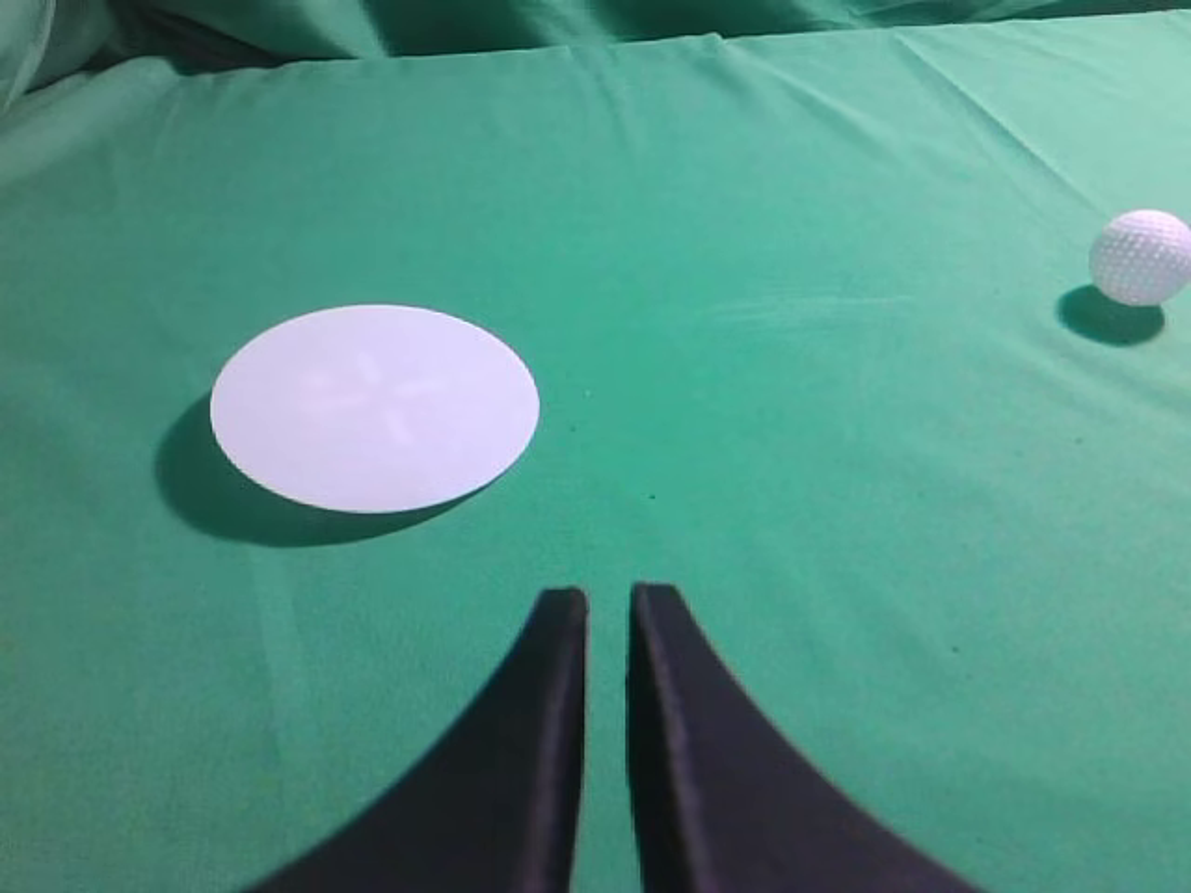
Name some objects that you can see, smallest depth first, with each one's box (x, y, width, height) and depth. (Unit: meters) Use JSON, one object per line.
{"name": "white round plate", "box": [210, 305, 330, 208], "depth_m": 0.338}
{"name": "white golf ball", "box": [1091, 210, 100, 97], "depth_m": 0.373}

